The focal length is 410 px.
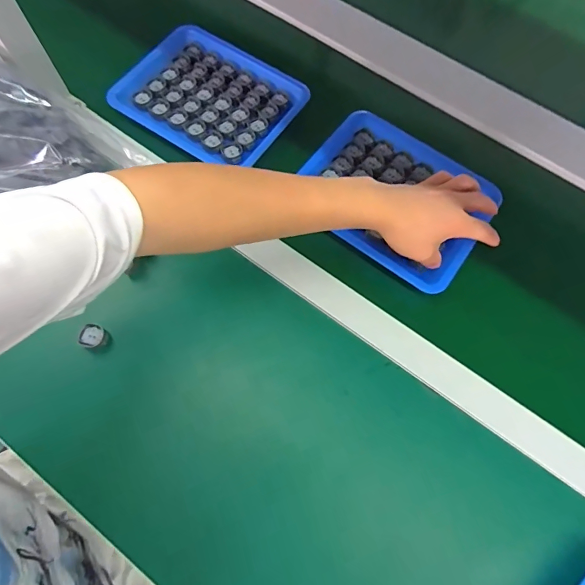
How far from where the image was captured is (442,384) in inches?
16.71

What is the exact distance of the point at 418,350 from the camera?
17.28 inches

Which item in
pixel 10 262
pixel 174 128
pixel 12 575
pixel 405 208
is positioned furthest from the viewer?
pixel 174 128

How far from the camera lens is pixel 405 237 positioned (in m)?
0.399

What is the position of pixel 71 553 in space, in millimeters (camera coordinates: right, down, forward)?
(-203, 240, 375)

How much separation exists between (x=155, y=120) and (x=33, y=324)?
14.01 inches

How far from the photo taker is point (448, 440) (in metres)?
0.417

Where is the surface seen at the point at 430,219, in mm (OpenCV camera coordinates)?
(133, -70, 392)

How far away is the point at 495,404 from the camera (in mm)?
417

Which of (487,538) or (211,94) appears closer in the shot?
(487,538)

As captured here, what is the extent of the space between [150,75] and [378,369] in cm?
48.0

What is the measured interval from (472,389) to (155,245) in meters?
0.342

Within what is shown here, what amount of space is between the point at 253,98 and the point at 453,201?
0.307 meters

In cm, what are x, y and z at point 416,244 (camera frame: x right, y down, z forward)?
(12.2, -4.7, 40.3)

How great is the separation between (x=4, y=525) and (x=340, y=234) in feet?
1.300

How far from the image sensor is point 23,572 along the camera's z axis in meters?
0.290

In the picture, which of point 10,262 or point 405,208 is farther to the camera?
point 405,208

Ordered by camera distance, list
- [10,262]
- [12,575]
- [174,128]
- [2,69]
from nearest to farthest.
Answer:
[10,262] → [12,575] → [2,69] → [174,128]

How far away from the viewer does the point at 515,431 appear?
1.324ft

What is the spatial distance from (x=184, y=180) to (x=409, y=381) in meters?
0.295

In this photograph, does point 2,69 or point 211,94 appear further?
point 211,94

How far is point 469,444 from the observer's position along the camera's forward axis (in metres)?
0.415

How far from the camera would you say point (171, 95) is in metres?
0.541
